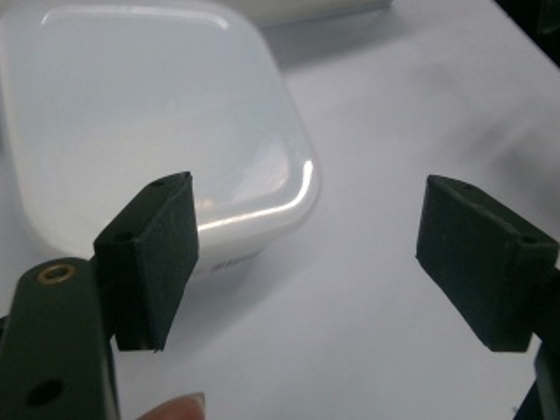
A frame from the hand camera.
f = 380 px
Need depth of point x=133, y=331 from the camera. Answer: About 7.7 cm.
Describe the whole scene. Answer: A white, glossy container with rounded corners sits on a pale surface at the upper left. Two dark gripper jaws reach in from the left and right sides, held open, and part of a fingertip shows at the bottom edge. Part of another pale object is visible at the top.
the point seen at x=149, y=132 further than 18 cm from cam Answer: No.
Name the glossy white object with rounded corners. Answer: A white container
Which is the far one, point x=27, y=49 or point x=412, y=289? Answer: Point x=412, y=289.
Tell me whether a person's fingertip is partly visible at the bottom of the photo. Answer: Yes, a fingertip is visible.
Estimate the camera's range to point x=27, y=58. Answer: About 13.8 cm.
